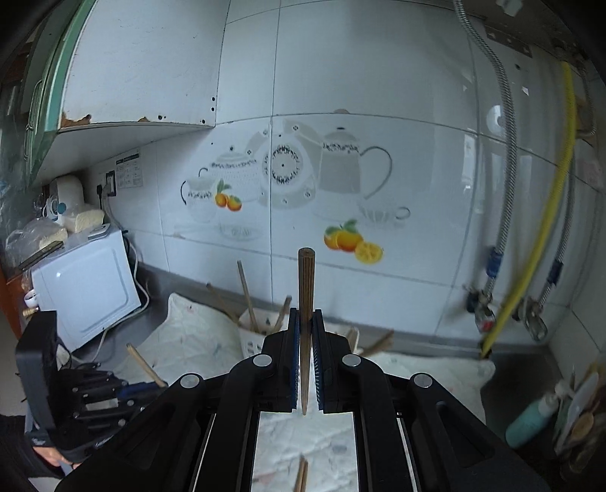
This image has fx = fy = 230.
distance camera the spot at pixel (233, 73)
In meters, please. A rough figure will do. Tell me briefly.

The spot at pixel (233, 73) sits about 0.32 metres away.

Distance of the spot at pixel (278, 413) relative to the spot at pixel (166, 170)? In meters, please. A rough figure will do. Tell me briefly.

About 0.57 metres apart.

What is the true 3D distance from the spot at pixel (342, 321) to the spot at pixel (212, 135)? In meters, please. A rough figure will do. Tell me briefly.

Best guess: 0.44 metres.

